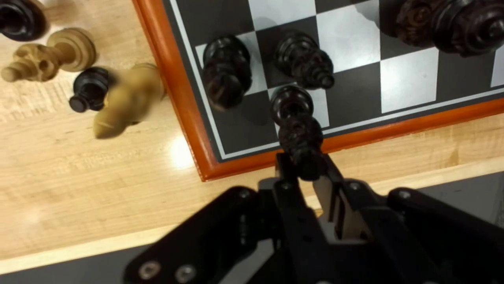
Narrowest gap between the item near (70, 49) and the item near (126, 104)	0.018 m
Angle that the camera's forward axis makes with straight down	28°
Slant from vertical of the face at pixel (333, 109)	89°
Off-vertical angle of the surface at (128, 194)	90°
